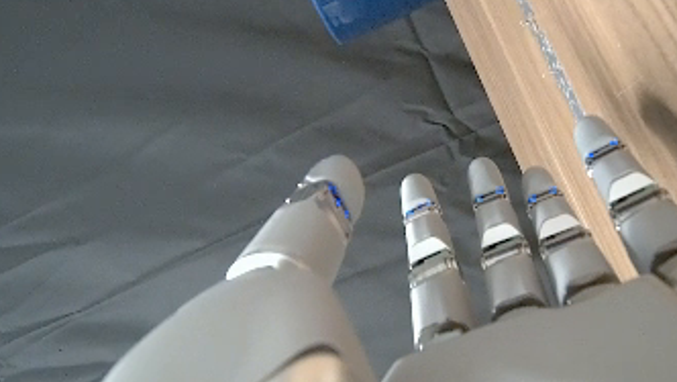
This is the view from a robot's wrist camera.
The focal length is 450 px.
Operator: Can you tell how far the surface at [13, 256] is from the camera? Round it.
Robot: around 31 inches
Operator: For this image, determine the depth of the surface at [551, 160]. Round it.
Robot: around 14 inches
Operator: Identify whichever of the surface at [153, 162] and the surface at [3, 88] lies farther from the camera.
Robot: the surface at [3, 88]
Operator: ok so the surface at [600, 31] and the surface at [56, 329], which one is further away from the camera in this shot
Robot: the surface at [56, 329]
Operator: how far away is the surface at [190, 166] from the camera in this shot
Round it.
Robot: around 27 inches
